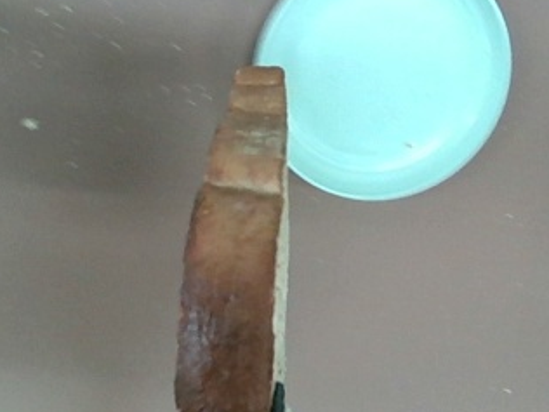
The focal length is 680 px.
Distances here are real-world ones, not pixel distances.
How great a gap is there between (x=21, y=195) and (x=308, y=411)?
33.8 centimetres

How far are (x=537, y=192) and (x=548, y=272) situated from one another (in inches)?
3.39

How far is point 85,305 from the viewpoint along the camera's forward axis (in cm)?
58.3

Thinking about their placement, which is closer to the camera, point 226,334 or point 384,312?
point 226,334

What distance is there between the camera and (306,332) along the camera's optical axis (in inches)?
24.61

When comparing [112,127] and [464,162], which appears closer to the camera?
[112,127]

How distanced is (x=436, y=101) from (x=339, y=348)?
24.8 cm

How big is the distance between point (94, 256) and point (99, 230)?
2.5 cm

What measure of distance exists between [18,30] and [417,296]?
0.407 meters

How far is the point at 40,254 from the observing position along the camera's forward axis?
1.827ft

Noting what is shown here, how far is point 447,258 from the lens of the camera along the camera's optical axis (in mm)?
611

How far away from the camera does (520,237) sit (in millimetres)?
612

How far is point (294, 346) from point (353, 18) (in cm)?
30.3

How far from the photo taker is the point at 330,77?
520 millimetres

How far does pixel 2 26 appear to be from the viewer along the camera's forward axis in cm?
47.6

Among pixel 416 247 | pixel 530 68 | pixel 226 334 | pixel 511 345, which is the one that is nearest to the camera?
pixel 226 334

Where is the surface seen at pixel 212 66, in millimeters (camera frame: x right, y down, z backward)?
(-47, -106, -509)

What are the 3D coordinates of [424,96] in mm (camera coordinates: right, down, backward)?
(121, -89, -538)

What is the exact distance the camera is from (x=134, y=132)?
52.3 cm

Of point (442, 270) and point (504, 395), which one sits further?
point (504, 395)

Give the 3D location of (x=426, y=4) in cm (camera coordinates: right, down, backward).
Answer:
(11.6, -15.4, -50.4)

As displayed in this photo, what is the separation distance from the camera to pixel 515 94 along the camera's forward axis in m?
0.552

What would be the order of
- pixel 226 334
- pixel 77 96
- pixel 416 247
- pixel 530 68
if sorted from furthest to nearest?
pixel 416 247
pixel 530 68
pixel 77 96
pixel 226 334
